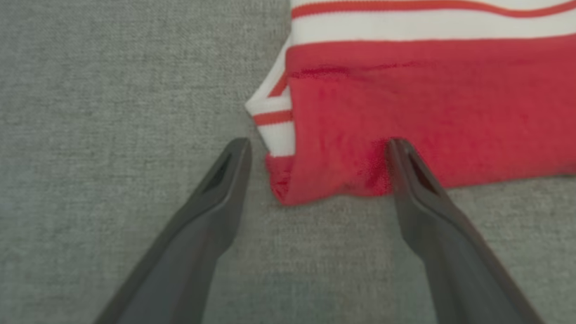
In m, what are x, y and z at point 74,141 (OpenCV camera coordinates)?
(-0.068, -0.007, 0.111)

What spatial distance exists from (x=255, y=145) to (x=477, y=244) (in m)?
0.065

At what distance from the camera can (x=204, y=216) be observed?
0.261 ft

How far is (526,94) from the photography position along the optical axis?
0.100m

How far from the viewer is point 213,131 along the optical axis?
10.9 cm

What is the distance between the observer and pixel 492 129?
10.0cm

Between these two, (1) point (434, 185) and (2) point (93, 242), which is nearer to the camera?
(1) point (434, 185)

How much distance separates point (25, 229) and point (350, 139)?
0.101 m

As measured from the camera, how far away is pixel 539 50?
10.1cm

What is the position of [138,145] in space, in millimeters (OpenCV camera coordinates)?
(-47, -5, 110)

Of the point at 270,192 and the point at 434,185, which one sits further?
the point at 270,192

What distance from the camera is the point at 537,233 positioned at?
9.7 centimetres

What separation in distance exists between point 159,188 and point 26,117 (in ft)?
0.176

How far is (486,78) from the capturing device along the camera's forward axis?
100mm

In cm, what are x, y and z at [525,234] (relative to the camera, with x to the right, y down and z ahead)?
(6.9, 2.1, 9.7)

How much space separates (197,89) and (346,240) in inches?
2.64

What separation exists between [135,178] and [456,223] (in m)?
0.089

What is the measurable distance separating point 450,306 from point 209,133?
0.079 m

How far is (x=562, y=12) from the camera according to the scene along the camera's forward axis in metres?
0.106

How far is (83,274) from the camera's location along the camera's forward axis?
0.334 feet

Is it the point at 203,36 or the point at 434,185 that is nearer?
the point at 434,185
